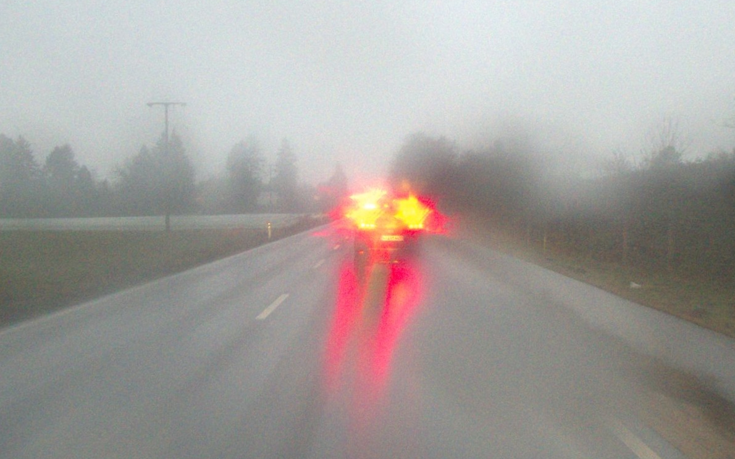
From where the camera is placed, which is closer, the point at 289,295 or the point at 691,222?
the point at 289,295

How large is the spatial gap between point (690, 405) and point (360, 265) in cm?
1398

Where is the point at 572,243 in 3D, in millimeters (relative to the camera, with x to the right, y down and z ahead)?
(7970, 533, 38513)

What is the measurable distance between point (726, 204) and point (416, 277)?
8.97 m

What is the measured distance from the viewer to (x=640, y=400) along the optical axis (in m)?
8.35

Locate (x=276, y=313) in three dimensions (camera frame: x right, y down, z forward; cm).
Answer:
(-138, 121, 1516)

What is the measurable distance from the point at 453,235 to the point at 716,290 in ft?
18.8

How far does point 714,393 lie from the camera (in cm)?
881

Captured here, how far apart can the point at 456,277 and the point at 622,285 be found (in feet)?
12.7

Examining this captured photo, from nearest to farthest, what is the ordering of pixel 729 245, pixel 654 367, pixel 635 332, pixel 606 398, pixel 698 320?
1. pixel 606 398
2. pixel 654 367
3. pixel 635 332
4. pixel 698 320
5. pixel 729 245

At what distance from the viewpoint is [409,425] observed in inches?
288

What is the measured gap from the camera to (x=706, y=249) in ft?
70.8

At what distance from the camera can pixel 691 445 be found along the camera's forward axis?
6.89 meters

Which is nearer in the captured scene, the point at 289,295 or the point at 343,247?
the point at 289,295

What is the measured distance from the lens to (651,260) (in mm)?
30140

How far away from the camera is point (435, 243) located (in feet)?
73.1

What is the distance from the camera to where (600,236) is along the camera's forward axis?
36.1m

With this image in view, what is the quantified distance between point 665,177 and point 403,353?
3246cm

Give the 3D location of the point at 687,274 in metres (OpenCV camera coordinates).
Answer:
(7.90, 1.05, 24.41)

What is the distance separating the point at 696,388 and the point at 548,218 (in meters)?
38.1

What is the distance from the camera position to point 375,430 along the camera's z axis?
6950mm

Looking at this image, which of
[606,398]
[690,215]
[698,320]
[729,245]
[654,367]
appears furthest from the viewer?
[690,215]
